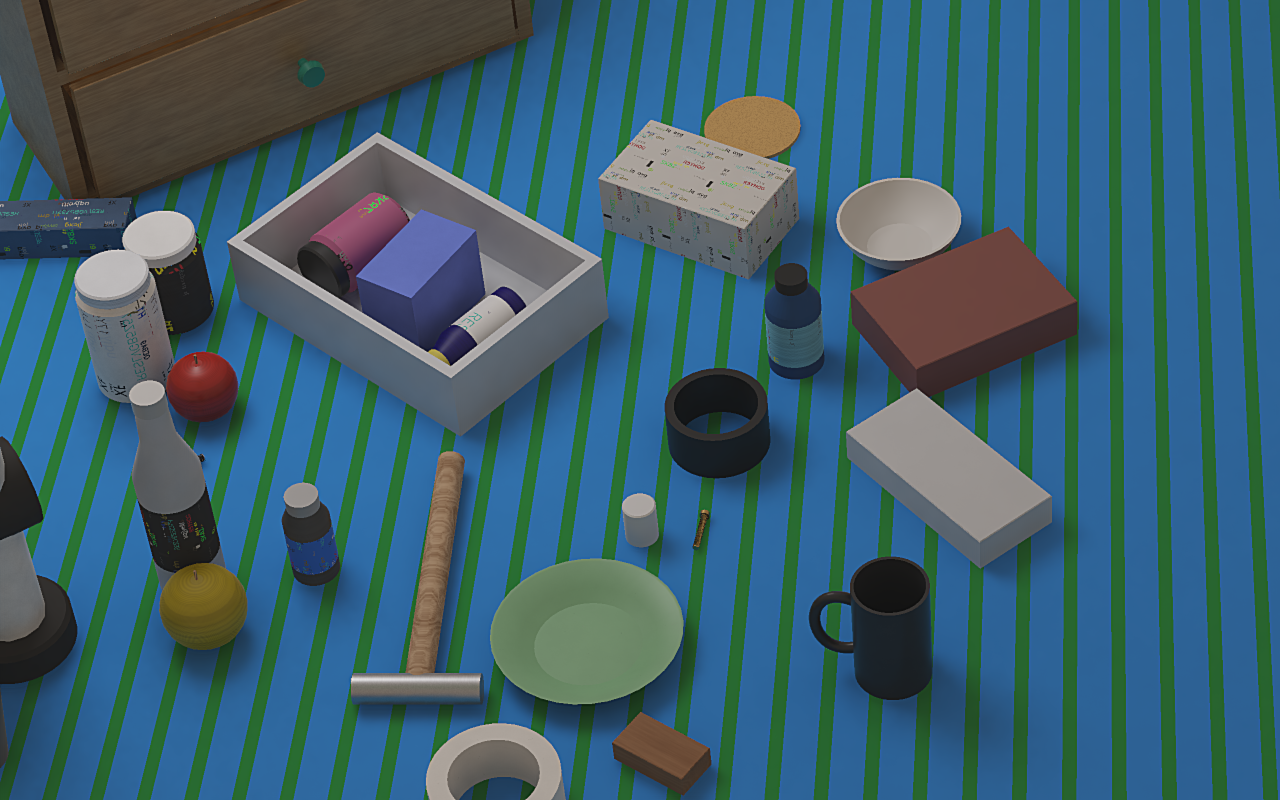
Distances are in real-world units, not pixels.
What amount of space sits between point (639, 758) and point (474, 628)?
22.5 centimetres

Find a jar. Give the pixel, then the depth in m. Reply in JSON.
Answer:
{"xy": [173, 267], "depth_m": 3.237}

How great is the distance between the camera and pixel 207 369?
3172mm

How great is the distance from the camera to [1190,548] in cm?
299.8

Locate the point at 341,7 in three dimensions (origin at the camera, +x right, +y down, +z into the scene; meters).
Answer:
(-0.295, -0.387, 3.416)

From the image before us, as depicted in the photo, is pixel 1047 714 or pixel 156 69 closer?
pixel 1047 714

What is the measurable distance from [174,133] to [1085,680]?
3.589ft

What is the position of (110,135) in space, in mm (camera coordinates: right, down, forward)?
(-516, -258, 3371)

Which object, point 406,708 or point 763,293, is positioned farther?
point 763,293

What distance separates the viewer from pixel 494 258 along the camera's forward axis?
3330 mm

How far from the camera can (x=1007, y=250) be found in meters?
3.224

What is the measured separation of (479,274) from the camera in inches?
128.96

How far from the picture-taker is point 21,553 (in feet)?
9.637

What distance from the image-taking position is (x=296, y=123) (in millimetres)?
3478

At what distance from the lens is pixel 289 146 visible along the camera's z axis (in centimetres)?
348.3

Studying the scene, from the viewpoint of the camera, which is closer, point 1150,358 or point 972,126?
point 1150,358

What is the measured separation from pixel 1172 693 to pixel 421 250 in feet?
2.714

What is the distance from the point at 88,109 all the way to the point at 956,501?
94.5 centimetres
